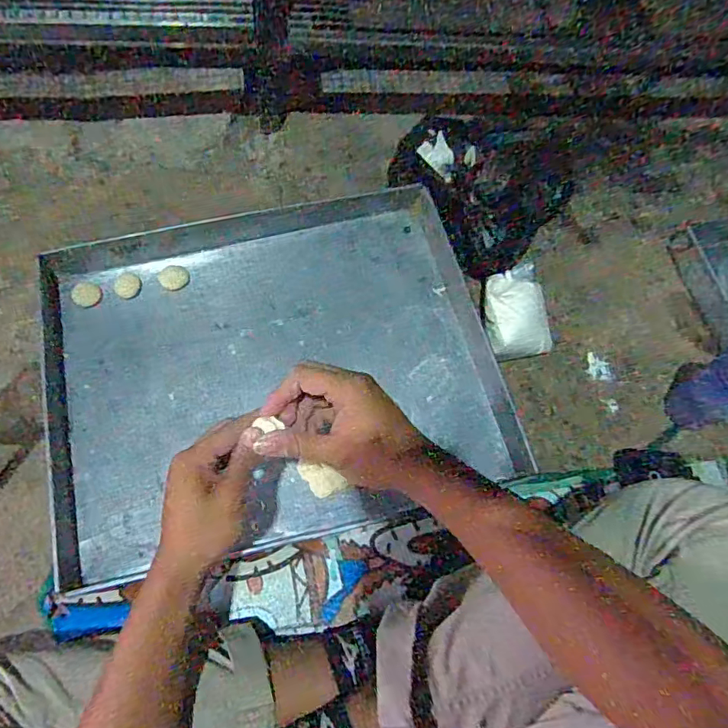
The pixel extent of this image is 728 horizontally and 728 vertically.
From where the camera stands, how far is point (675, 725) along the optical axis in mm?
345

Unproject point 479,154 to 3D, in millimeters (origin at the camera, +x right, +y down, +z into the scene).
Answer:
(154, -289, 774)

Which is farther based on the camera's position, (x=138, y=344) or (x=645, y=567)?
(x=138, y=344)

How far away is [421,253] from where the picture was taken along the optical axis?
0.743 meters

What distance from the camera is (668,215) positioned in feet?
2.579

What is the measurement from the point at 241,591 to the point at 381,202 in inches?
21.16

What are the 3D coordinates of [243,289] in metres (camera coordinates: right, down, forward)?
(-0.163, -0.098, 0.693)

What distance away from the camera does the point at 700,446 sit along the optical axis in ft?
2.410

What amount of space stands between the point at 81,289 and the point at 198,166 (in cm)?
27.4

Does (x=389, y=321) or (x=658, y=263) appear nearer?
(x=389, y=321)

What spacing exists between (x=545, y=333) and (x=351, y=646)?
436mm

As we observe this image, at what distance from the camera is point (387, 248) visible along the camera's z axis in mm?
745

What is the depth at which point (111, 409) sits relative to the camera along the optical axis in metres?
0.607

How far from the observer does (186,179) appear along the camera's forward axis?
787 mm

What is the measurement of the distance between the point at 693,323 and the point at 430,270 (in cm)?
38.8

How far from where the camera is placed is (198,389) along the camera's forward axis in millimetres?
633

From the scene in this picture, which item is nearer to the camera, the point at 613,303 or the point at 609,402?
the point at 609,402

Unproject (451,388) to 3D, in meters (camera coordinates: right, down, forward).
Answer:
(0.104, 0.032, 0.671)

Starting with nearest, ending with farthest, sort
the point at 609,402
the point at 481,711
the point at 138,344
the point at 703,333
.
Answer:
the point at 481,711 < the point at 138,344 < the point at 609,402 < the point at 703,333

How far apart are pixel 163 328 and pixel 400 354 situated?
0.305 metres

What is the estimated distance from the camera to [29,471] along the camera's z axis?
22.05 inches

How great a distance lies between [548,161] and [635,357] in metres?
0.299

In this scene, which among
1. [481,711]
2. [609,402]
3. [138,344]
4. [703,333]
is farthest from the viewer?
[703,333]
